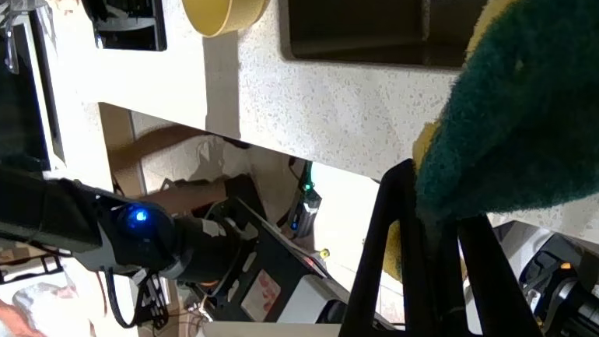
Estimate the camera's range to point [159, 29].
79cm.
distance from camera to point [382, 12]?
60cm.
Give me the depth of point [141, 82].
89cm.
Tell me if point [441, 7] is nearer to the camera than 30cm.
No.
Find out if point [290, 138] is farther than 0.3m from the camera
Yes.
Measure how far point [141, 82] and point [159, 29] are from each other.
13cm.
